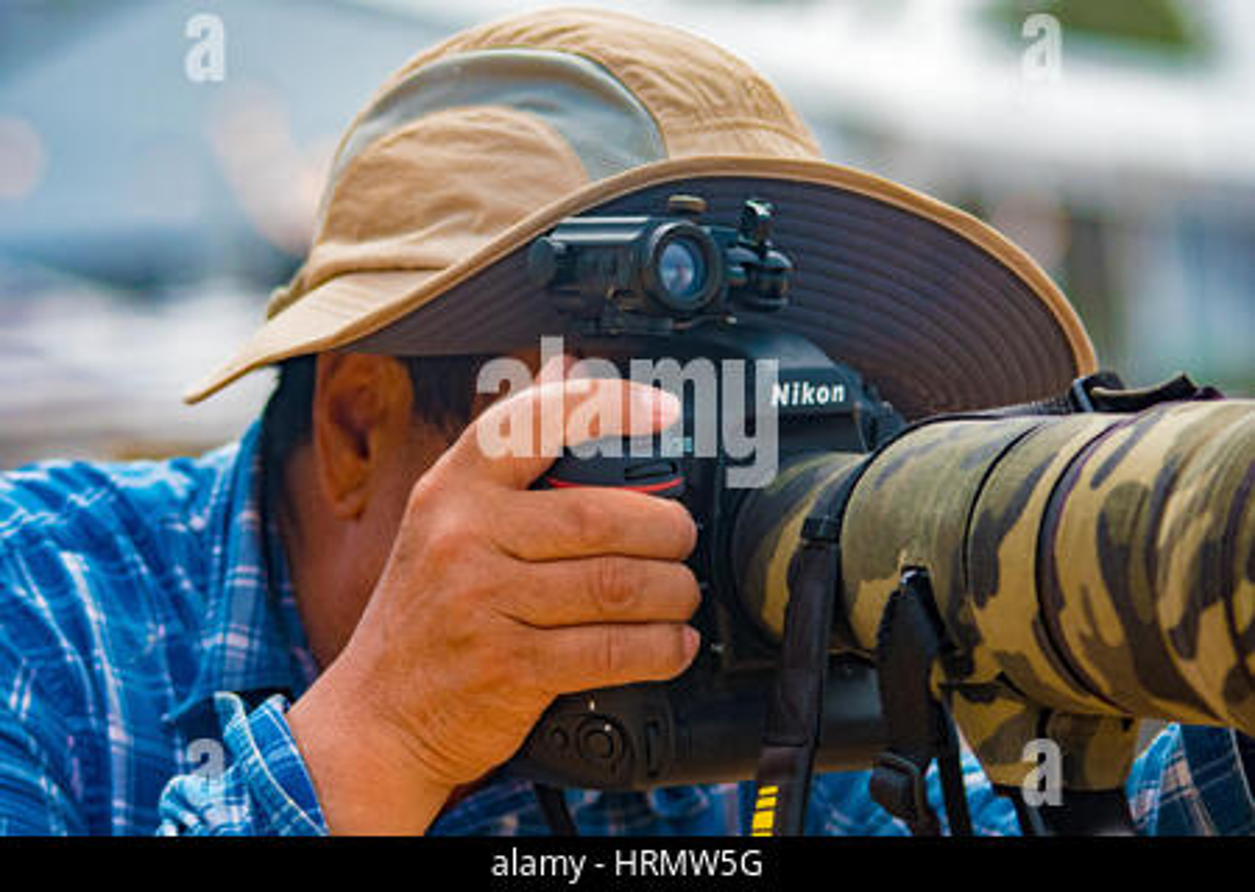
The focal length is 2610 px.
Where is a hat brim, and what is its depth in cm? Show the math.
Pixel: (840, 291)
Opposite edges: (204, 383), (1066, 299)
Apparent size = √((1066 − 204)² + (383 − 299)²) = 866 px
Real size ≈ 40.0 cm
Distance = focal length × real size ÷ apparent size = 2610 × 40.0 ÷ 866 = 120.6 cm
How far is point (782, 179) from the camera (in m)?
1.166
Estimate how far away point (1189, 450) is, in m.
0.836
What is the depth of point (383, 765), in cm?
109.8
